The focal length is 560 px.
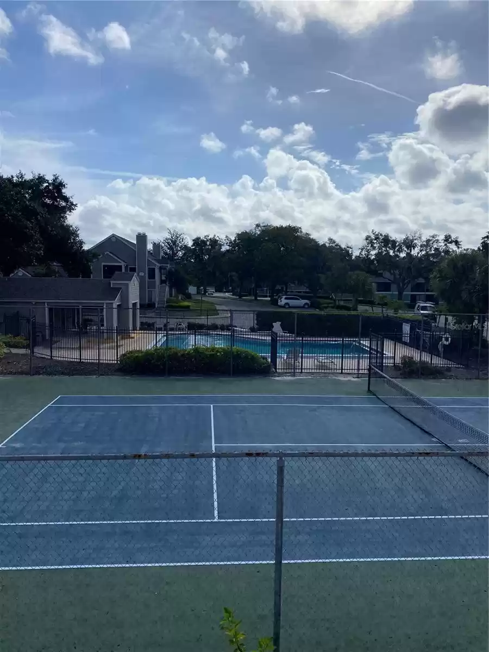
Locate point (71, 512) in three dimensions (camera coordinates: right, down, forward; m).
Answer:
(-2.59, 2.80, 8.46)

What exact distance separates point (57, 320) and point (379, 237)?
4738 centimetres

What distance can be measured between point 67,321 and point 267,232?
1453 inches

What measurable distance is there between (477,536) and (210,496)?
4.03m

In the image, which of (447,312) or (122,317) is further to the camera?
(122,317)

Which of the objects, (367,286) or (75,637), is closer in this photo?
(75,637)

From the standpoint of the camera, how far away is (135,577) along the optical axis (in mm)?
6617

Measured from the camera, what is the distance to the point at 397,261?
69.4 metres

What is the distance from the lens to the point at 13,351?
2525 cm

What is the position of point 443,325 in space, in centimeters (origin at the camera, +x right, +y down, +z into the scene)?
(980, -1, 2784)

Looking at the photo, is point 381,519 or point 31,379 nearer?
point 381,519

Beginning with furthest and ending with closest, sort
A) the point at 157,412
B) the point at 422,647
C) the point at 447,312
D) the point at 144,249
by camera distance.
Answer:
the point at 144,249 → the point at 447,312 → the point at 157,412 → the point at 422,647

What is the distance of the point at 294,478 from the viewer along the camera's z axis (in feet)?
32.7

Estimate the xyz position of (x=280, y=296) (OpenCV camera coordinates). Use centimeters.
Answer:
(408, -334, 6369)

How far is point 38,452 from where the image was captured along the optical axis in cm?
1141

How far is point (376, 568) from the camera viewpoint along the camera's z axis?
6.99m

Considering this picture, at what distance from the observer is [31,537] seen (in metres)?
7.68

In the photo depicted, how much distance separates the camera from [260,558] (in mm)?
7199

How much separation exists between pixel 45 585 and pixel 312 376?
15.8 metres

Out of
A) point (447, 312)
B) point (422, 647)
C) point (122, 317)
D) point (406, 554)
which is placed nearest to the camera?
point (422, 647)

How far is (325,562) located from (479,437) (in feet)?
19.4

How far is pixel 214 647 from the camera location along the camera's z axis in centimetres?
532

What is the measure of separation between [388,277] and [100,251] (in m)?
41.8
